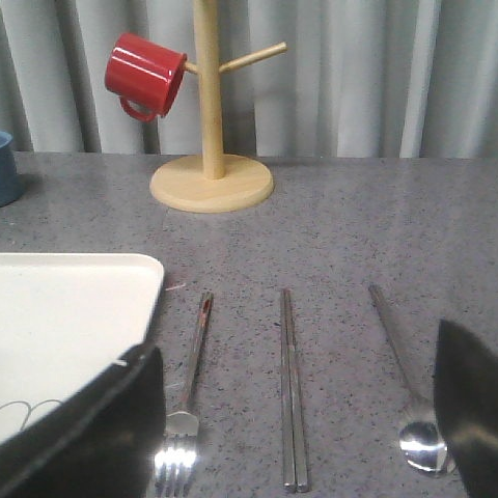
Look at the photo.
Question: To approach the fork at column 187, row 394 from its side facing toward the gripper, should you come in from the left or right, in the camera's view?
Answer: Right.

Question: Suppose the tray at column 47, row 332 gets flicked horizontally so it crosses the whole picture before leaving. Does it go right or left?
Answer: Right.

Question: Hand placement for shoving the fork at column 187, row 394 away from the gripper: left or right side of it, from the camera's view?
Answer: Right.

